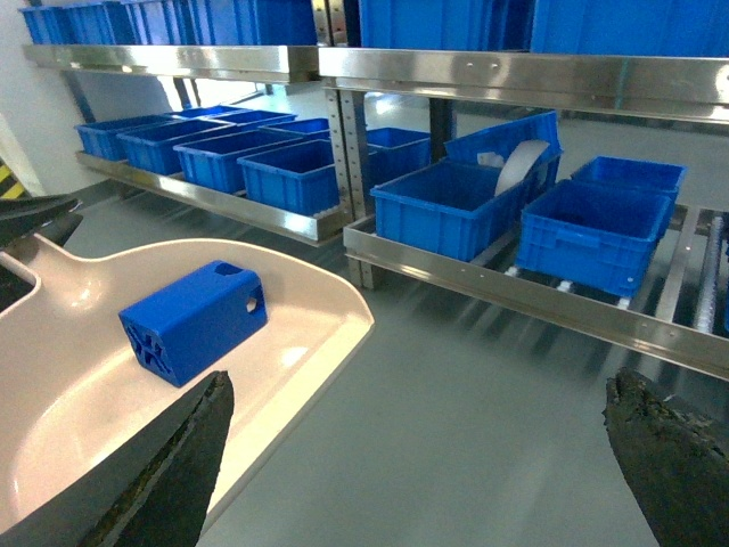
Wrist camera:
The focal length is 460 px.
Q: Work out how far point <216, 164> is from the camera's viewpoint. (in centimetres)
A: 181.8 cm
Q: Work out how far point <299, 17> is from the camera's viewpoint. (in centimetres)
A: 137.6 cm
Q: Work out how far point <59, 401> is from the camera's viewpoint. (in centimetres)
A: 27.7 cm
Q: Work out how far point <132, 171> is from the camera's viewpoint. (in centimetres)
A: 225.5 cm
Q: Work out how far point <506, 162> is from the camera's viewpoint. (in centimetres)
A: 156.2 cm
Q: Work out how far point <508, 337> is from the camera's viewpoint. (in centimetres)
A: 153.1 cm
